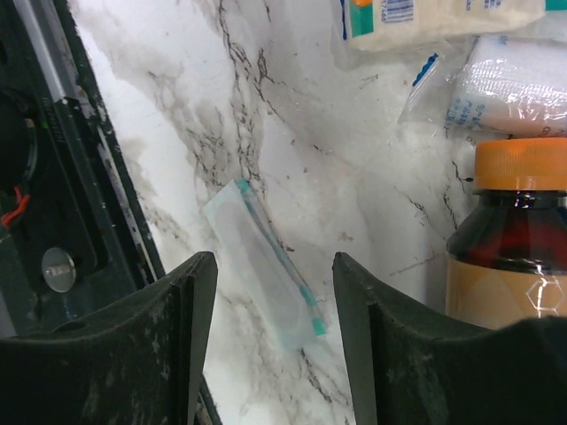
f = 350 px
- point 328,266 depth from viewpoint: 6.6 in
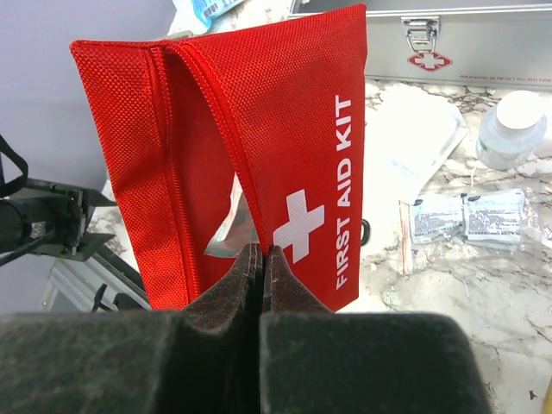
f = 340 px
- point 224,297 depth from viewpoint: 3.4 in
